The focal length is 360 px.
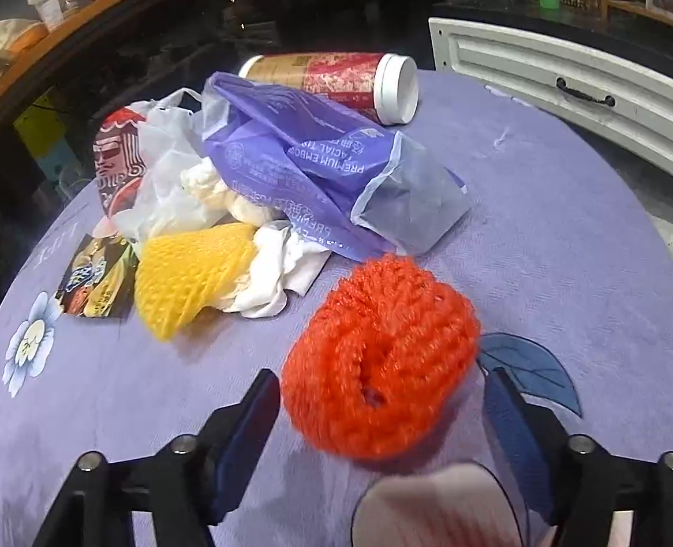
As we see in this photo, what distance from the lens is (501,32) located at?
0.485 meters

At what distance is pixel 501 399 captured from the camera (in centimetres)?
9.1

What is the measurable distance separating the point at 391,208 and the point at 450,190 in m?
0.043

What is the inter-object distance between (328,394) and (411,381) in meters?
0.027

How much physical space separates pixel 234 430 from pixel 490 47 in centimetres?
73.0

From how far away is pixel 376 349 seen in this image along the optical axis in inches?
4.50

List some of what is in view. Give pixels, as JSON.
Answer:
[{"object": "yellow net", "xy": [190, 273]}]

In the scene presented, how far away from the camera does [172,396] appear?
0.586ft

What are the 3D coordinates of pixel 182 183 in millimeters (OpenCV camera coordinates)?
(-111, -64, 230)

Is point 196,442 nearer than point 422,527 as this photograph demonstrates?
Yes

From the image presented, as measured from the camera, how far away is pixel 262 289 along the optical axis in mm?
185

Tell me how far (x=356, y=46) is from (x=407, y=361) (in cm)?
153.9

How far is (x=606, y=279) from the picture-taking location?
0.143m

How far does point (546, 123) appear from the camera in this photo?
0.240 m

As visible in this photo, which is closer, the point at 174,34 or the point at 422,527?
the point at 422,527

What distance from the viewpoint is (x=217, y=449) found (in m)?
0.076

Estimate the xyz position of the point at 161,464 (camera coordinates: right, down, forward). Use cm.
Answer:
(-4.2, 4.4, 6.7)

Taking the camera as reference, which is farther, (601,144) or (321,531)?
(601,144)
